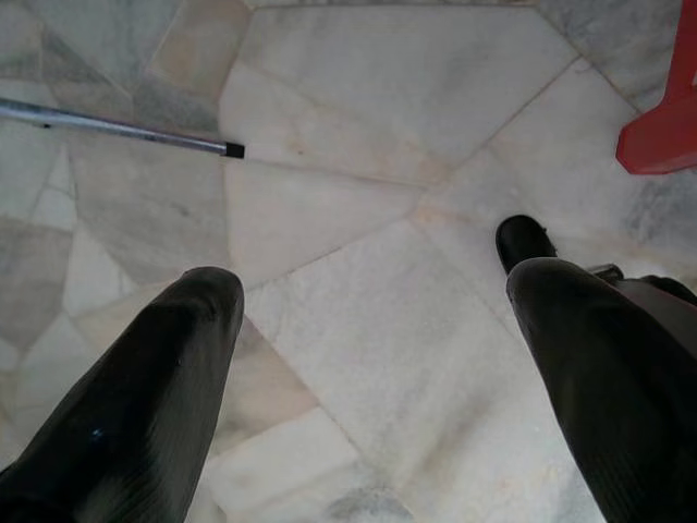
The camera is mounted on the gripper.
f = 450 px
The 3D distance between point (x=481, y=324) and point (x=241, y=255) comes to forty centimetres.
Point (x=594, y=147) and point (x=180, y=216) are sixty-five centimetres apart.
The estimated distance from point (x=248, y=223) to point (x=380, y=204) is twenty-two centimetres.
From where the picture was taken, point (x=481, y=324) is about sixty-five centimetres away.
